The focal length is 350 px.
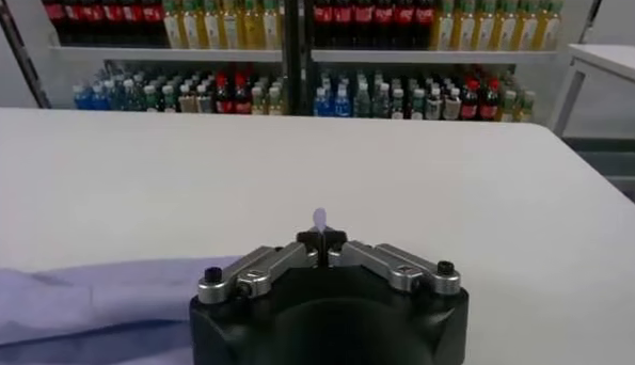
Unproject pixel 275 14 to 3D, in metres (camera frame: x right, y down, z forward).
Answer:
(-0.147, -0.594, 1.253)

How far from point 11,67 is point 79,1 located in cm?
115.7

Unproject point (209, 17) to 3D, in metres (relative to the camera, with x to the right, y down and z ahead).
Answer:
(-0.385, -0.590, 1.275)

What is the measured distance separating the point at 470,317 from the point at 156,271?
0.845 ft

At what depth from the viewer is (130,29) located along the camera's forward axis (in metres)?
1.322

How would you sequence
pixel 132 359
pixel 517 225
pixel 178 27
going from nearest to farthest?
1. pixel 132 359
2. pixel 517 225
3. pixel 178 27

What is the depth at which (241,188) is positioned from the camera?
0.416 m

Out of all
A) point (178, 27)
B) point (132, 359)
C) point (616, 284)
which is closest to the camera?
point (132, 359)

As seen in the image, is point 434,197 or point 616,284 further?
point 434,197

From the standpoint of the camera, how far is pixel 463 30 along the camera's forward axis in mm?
1226

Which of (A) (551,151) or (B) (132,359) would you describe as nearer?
(B) (132,359)

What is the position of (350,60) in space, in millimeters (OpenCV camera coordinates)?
(121, -444, 1282)

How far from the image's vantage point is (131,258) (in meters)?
0.324

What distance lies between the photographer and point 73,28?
1.335 meters

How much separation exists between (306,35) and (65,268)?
44.73 inches

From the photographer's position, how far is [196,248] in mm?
333

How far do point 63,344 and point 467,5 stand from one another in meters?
1.370

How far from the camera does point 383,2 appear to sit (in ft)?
3.988

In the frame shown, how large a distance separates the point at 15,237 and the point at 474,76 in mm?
1491

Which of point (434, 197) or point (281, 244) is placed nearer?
point (281, 244)

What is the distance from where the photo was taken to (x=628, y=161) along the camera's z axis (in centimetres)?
199.2

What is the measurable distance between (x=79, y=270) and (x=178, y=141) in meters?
0.252

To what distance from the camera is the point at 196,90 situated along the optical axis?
142.6 cm
